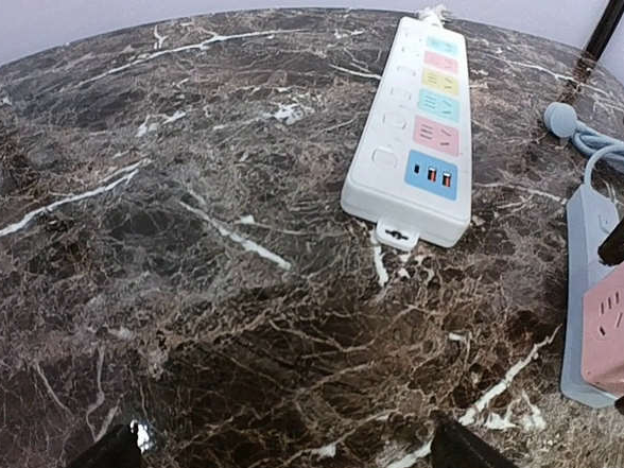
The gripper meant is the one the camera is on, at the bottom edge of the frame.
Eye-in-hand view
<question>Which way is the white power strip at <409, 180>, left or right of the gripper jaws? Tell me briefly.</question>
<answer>The white power strip at <409, 180>? right.</answer>
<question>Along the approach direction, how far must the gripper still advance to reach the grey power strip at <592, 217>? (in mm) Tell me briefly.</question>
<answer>138 mm from the fingertips.</answer>
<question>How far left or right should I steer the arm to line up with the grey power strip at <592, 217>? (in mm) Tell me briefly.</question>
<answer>From here, 230 mm right.</answer>
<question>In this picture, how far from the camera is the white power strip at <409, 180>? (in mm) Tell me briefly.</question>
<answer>204 mm or so.</answer>
